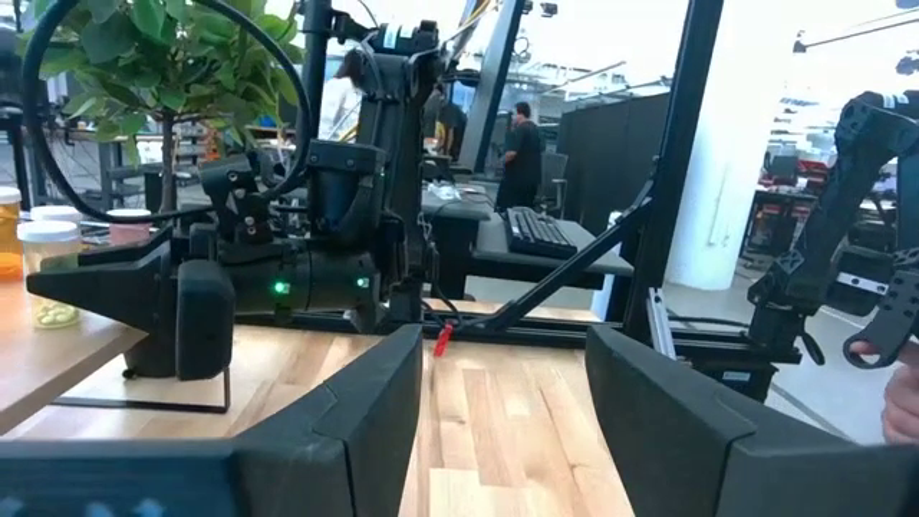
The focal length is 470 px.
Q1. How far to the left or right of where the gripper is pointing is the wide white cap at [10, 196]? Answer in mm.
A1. 340 mm left.

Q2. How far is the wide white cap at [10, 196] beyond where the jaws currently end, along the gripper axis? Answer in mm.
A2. 233 mm.

